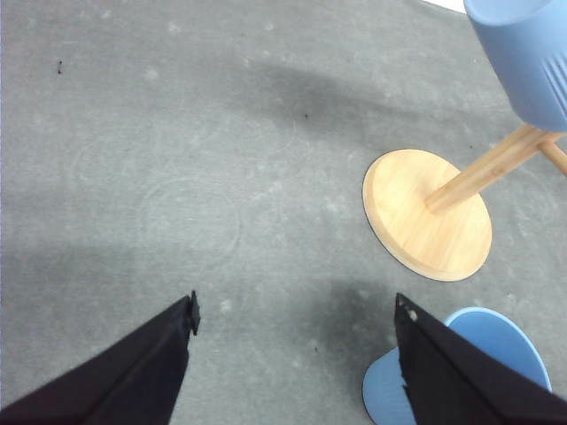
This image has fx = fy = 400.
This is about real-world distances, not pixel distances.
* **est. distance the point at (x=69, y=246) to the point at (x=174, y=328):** 231 millimeters
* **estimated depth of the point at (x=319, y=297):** 345 millimeters
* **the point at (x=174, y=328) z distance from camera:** 105 millimeters
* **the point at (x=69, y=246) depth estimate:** 294 millimeters
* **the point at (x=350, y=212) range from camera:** 400 millimeters
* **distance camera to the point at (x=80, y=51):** 375 millimeters
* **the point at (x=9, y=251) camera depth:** 279 millimeters
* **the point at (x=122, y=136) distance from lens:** 350 millimeters
